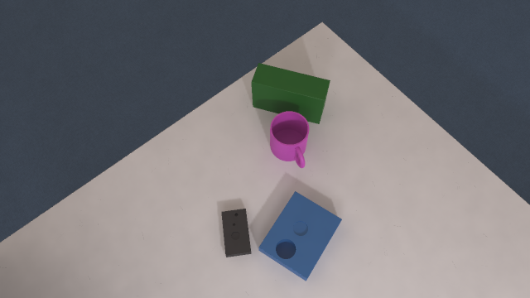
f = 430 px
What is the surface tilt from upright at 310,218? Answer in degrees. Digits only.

90

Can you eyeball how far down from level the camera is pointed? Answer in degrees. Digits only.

65

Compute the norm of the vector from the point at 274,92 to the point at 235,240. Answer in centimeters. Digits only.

31.7

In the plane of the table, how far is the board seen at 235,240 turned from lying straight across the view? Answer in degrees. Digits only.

82

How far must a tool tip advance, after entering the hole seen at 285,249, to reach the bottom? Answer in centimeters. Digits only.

2.4

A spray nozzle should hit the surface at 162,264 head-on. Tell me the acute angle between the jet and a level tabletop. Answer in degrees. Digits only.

90

